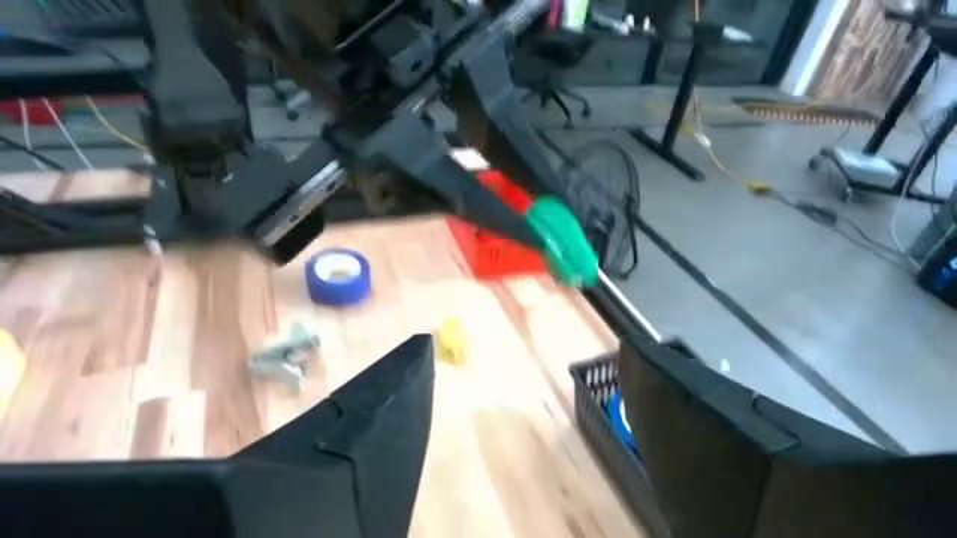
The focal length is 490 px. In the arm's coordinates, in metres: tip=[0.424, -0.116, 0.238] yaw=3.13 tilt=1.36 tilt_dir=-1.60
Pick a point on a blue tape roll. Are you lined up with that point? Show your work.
Blue tape roll: pixel (337, 268)
Going straight down, the gripper lands: below the picture
Error right in the picture ≈ -0.143 m
Error up in the picture ≈ 0.321 m
Picture right, in the arm's axes = (cos(yaw), sin(yaw)) = (cos(3.13), sin(3.13)) = (-1.000, 0.012)
Picture up, in the arm's axes = (-sin(yaw), cos(yaw)) = (-0.012, -1.000)
Move = error right × picture right + error up × picture up = -0.143 × (-1.000, 0.012) + 0.321 × (-0.012, -1.000) = (0.139, -0.323) m
New position = tip + move = (0.424, -0.116) + (0.139, -0.323) = (0.563, -0.439) m
Length of the move = √(0.139² + (-0.323)²) = 0.352 m
Lined up (within 0.02 m)? 0.352 ≥ 0.02, so no
